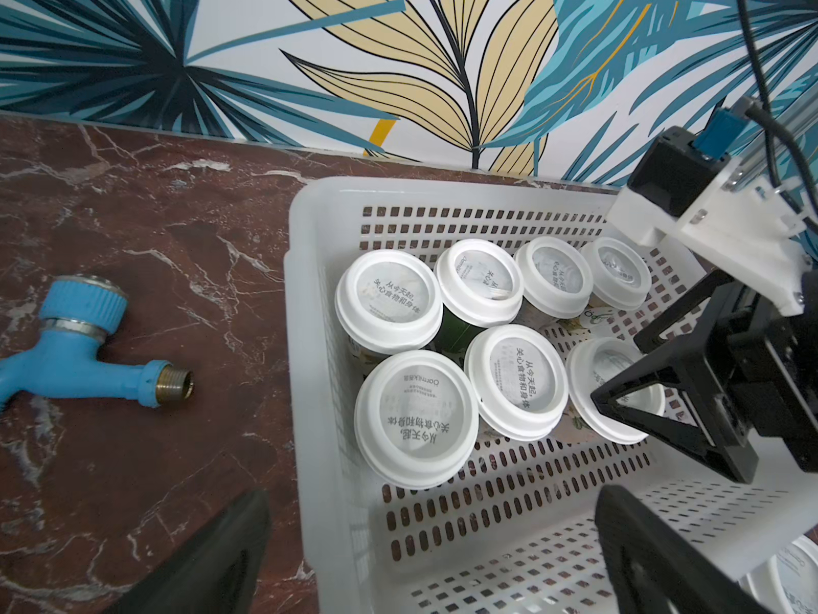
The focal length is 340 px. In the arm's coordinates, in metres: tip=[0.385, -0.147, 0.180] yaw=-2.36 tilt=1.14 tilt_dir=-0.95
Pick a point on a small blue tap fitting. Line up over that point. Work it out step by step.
Small blue tap fitting: at (68, 351)
Spot straight below the gripper: (349, 544)
Gap right in the image ≈ -0.183 m
Gap up in the image ≈ 0.087 m
Image right, in the arm's axes = (cos(yaw), sin(yaw)) = (cos(-2.36), sin(-2.36)) = (-0.710, -0.704)
Image up, in the arm's axes = (-sin(yaw), cos(yaw)) = (0.704, -0.710)
Move = gap right × image right + gap up × image up = -0.183 × (-0.710, -0.704) + 0.087 × (0.704, -0.710) = (0.191, 0.067) m
Target = tip + move = (0.385, -0.147) + (0.191, 0.067) = (0.576, -0.080) m
Length of the move = √(0.191² + 0.067²) = 0.202 m
Lined up already (within 0.02 m)? 0.202 ≥ 0.02, so no
